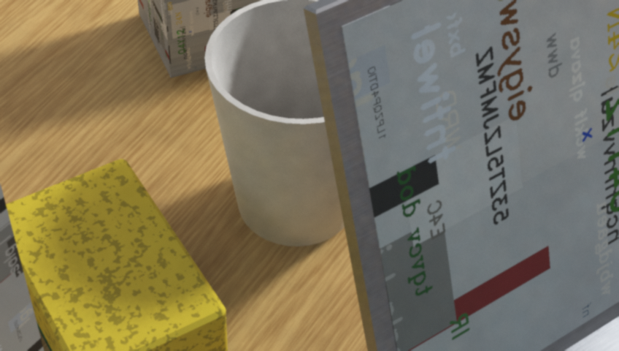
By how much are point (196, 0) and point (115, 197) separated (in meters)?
0.138

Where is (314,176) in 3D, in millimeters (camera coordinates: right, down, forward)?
(2, 1, 536)

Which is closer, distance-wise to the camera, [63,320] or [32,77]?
[63,320]

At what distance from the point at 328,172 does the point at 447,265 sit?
0.091 metres

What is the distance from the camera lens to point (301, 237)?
1.900 feet

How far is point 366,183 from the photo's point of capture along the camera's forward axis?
0.429 m

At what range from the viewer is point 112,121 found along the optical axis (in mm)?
642

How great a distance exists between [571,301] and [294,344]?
0.426ft

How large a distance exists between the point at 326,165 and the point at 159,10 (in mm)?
168

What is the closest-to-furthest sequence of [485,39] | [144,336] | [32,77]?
1. [485,39]
2. [144,336]
3. [32,77]

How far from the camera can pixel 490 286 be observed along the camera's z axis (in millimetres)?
488

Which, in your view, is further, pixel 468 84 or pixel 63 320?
pixel 63 320

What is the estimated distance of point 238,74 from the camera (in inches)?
22.34

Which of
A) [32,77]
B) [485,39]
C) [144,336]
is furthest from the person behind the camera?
[32,77]

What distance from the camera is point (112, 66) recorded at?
2.204ft

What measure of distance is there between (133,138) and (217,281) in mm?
109

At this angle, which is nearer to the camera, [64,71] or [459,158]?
[459,158]

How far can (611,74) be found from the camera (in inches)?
18.94

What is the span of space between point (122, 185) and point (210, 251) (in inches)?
2.31

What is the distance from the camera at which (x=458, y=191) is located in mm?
456

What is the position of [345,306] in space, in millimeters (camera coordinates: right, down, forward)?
(18, 64, 562)

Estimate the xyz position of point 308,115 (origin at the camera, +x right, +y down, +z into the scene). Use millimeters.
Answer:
(-1, -31, 603)

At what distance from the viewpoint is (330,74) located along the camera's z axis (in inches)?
15.80
